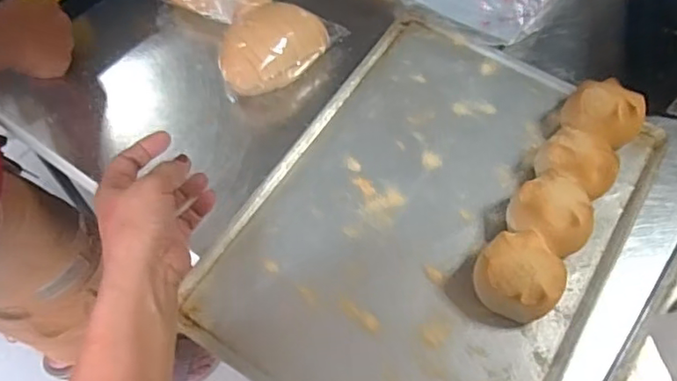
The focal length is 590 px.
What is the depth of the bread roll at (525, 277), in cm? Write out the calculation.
Edge pixels: (472, 277), (567, 277)
True span ~ 8.7 cm
Apparent span = 567 - 472 = 95 px
Depth = focal length * true span / apparent span = 590 * 8.7 / 95 = 54.0 cm
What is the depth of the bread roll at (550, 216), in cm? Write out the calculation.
Edge pixels: (515, 191), (591, 233)
True span ~ 8.4 cm
Apparent span = sqrt((591 - 515)**2 + (233 - 191)**2) = 87 px
Depth = focal length * true span / apparent span = 590 * 8.4 / 87 = 57.0 cm
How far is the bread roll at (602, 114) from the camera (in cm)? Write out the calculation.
Edge pixels: (569, 96), (641, 128)
True span ~ 8.2 cm
Apparent span = sqrt((641 - 569)**2 + (128 - 96)**2) = 79 px
Depth = focal length * true span / apparent span = 590 * 8.2 / 79 = 61.2 cm
